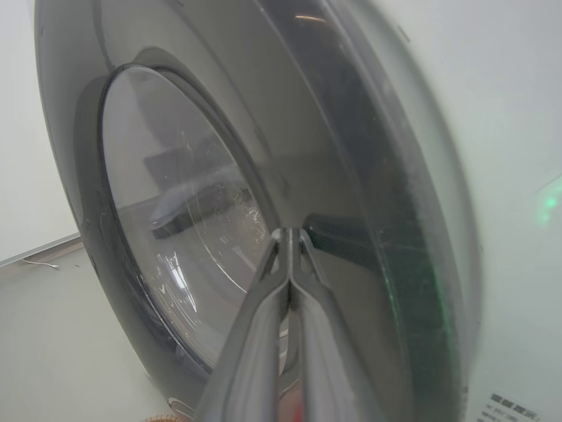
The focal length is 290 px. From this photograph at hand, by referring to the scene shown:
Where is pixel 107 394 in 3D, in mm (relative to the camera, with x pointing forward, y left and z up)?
(542, 338, -358)

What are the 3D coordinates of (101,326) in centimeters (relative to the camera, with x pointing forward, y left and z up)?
(68.3, 43.6, -28.1)

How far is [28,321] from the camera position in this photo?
685mm

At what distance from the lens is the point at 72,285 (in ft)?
2.631

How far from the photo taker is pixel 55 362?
1.954 ft

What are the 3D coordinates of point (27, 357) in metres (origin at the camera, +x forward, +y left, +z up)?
(0.600, 0.555, -0.322)

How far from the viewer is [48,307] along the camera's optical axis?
73.0cm

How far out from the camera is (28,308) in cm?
72.4

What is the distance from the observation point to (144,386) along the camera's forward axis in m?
0.562

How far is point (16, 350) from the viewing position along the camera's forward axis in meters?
0.611

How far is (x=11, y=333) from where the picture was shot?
65.0 cm

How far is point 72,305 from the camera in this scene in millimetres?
741
